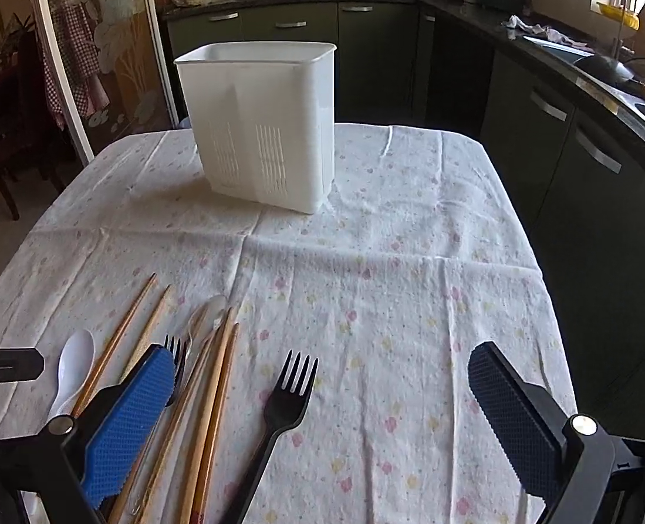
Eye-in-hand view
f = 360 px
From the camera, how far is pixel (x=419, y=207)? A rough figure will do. Roughly 14 inches from the viewpoint.
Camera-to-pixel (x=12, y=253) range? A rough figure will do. Maybe 54 inches.
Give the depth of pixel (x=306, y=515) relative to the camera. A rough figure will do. Around 7 inches.
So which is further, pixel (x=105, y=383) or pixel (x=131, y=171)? pixel (x=131, y=171)
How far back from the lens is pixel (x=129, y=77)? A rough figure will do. About 50 inches from the camera.
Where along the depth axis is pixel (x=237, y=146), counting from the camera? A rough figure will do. Roughly 13 inches from the viewpoint.
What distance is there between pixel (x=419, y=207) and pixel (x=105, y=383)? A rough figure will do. It comes to 13 inches.
